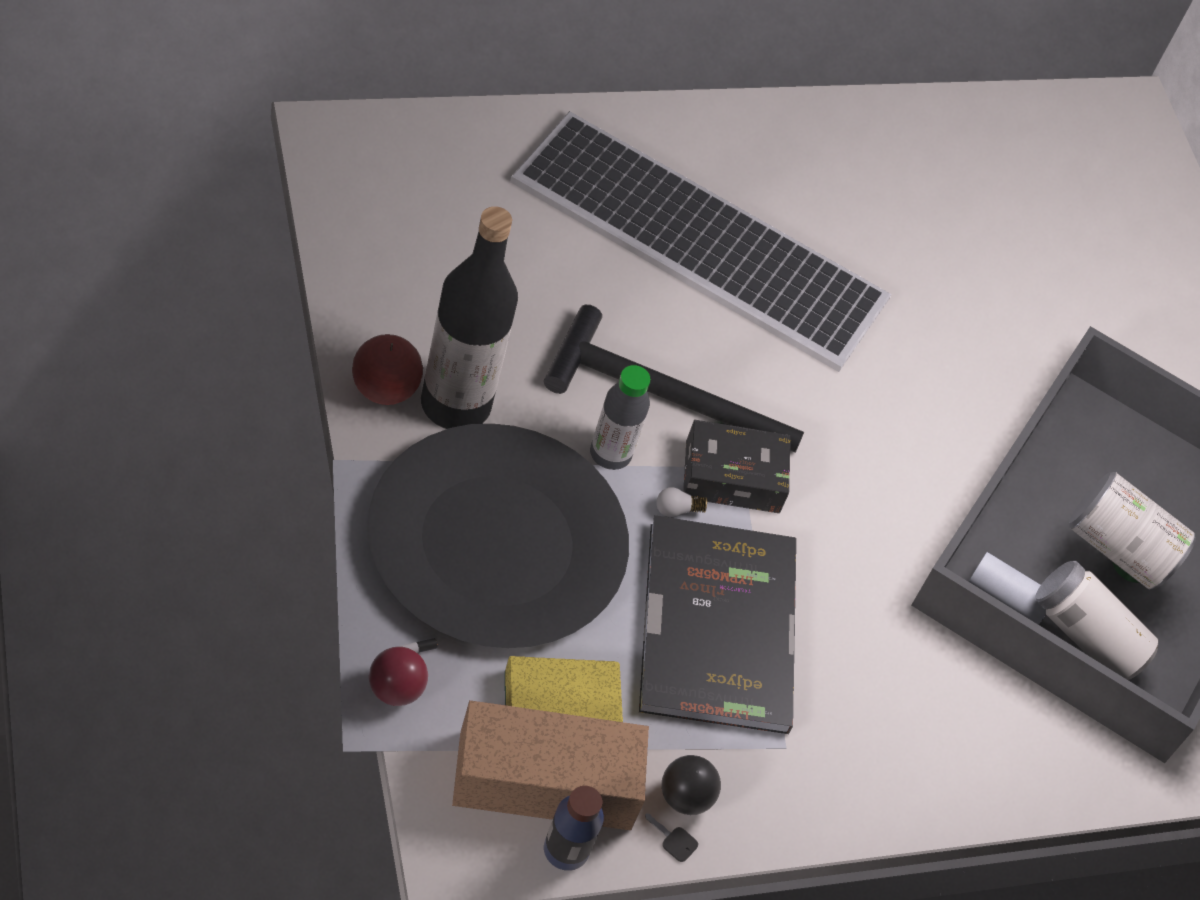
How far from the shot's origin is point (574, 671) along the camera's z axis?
2154mm

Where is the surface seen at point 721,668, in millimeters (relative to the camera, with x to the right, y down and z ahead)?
(120, 217, 2200)

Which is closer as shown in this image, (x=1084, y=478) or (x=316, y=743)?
(x=1084, y=478)

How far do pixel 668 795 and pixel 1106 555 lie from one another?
0.543 metres

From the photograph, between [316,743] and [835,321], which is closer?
[835,321]

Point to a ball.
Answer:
(691, 785)

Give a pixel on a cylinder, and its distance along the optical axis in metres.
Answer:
(1008, 587), 2.289 metres

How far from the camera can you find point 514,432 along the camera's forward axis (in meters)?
2.316

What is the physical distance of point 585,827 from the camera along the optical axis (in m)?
2.003

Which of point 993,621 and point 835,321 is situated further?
point 835,321

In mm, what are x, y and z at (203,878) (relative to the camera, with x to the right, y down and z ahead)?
(-486, 525, 2721)

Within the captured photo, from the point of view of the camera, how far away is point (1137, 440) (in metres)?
2.482

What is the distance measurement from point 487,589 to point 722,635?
0.240 m

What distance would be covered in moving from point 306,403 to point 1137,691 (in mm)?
1371

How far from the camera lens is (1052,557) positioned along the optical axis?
2369mm

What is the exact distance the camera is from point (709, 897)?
2828mm

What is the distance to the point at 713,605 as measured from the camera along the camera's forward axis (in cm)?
224.0

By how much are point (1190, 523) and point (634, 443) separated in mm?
629

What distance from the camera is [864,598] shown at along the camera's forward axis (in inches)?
90.53
